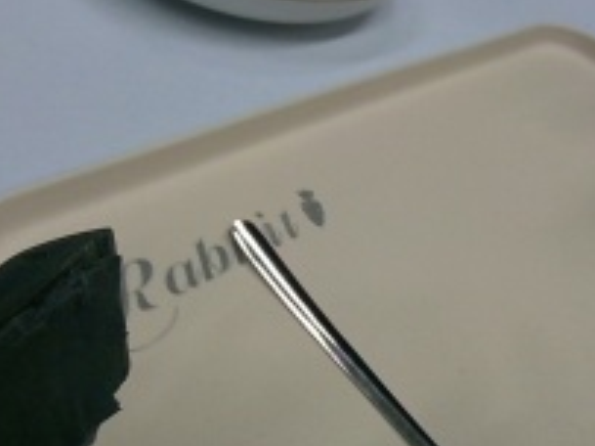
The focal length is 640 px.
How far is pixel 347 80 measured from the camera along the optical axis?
0.326m

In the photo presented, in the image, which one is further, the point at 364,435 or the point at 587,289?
the point at 587,289

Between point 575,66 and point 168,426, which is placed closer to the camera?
point 168,426

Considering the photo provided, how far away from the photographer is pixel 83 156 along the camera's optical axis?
0.253 m

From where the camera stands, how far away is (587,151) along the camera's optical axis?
312 millimetres

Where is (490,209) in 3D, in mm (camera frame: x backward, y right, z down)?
(-267, 84, -6)

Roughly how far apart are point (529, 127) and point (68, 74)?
0.725 ft

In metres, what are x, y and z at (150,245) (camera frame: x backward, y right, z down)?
(-0.221, -0.049, 0.008)

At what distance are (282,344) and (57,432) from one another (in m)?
0.128

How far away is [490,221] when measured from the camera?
262mm

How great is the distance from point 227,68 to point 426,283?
0.493 feet

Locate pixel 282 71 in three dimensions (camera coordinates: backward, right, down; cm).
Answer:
(-32.1, -0.6, -7.5)

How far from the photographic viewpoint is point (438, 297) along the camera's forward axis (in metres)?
0.227

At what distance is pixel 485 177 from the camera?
283 mm

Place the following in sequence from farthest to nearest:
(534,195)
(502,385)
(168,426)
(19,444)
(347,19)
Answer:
(347,19), (534,195), (502,385), (168,426), (19,444)

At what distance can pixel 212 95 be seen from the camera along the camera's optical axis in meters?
0.296

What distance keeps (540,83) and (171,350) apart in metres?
0.268

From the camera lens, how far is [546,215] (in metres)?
0.271

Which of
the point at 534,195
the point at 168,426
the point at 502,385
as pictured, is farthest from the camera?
the point at 534,195

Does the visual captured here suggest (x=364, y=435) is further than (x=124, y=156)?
No

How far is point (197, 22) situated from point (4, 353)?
297 mm

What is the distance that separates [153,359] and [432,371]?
3.41 inches

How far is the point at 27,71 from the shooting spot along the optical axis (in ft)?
0.933
